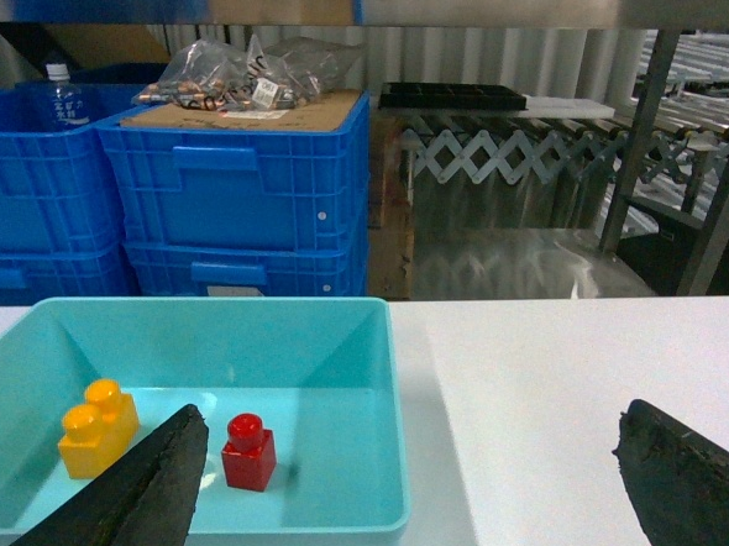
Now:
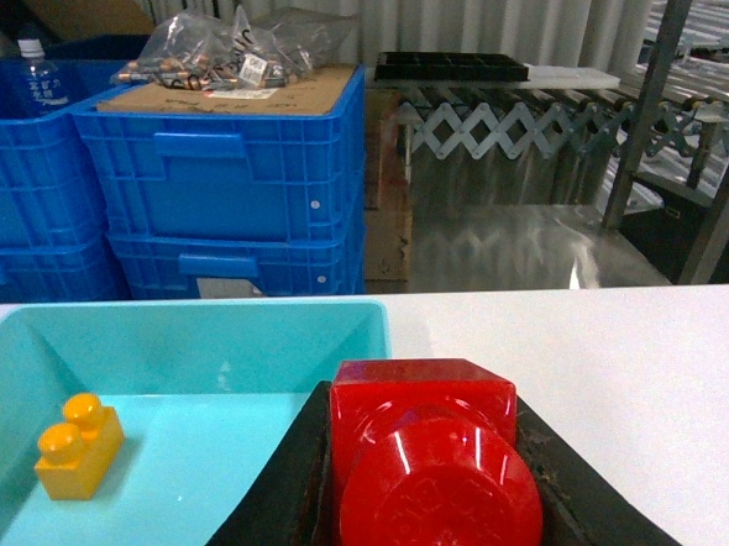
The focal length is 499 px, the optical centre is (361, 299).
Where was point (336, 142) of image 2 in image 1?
[343, 158]
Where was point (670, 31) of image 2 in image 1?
[659, 64]
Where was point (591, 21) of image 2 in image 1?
[587, 56]
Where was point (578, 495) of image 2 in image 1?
on the gripper
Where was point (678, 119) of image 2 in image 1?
[672, 147]
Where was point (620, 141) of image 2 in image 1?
[616, 168]
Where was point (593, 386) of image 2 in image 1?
[586, 386]
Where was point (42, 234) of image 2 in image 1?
[63, 240]
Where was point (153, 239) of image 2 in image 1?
[167, 247]
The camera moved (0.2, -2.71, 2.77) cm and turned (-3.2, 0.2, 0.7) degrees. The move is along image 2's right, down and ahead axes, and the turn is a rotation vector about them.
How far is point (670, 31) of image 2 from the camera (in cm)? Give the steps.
Match in image 1: (659, 64)
Lens distortion: small
Without the rotation = (659, 64) rotated by (3.2, -0.2, -0.7) degrees = (662, 26)
Parallax in x = 662 - 670 = -8 px, too small to triangulate
Depth: about 112.6 cm
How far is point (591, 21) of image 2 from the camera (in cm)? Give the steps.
Match in image 1: (587, 56)
Lens distortion: small
Without the rotation = (587, 56) rotated by (3.2, -0.2, -0.7) degrees = (588, 18)
Parallax in x = 588 - 591 = -3 px, too small to triangulate
Depth: about 192.0 cm
